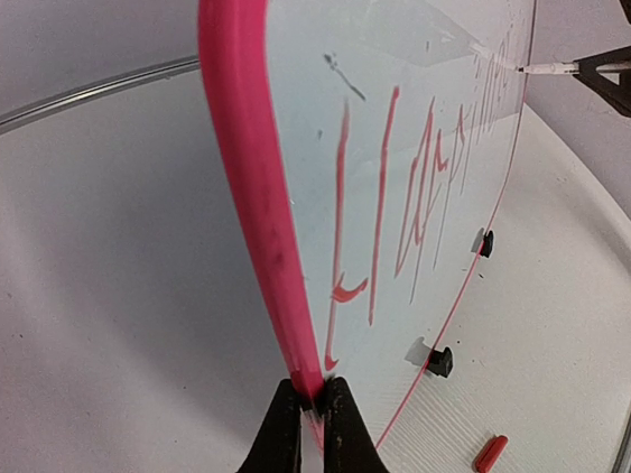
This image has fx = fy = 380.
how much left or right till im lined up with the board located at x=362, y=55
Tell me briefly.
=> It comes to 6mm right.
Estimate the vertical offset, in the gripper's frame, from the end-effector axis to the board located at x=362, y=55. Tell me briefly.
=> Shift 83mm up to line up.
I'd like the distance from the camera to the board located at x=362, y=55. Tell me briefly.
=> Roughly 51mm.
